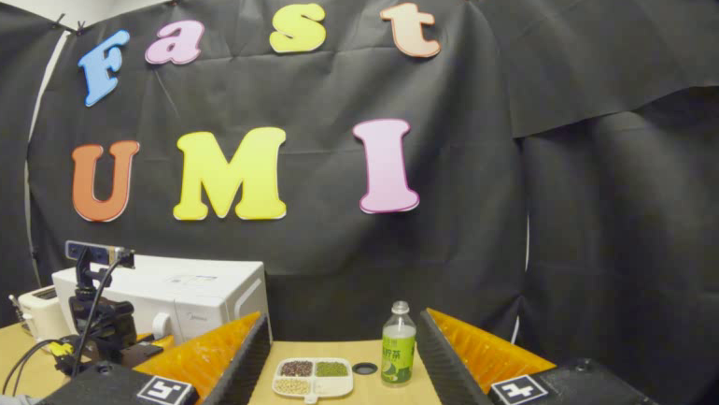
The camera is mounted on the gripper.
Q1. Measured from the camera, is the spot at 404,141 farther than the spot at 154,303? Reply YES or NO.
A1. YES

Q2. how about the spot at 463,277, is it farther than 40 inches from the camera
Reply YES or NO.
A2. NO

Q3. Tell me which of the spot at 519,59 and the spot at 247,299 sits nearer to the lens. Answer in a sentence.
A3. The nearer to the camera, of the spot at 519,59 and the spot at 247,299, is the spot at 247,299.

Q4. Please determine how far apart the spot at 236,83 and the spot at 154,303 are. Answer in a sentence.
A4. Taking depth into account, the spot at 236,83 and the spot at 154,303 are 31.1 inches apart.

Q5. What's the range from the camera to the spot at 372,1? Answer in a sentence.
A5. As far as I can tell, the spot at 372,1 is 35.2 inches from the camera.

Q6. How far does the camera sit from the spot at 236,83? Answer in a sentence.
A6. Relative to the camera, the spot at 236,83 sits at a depth of 33.3 inches.

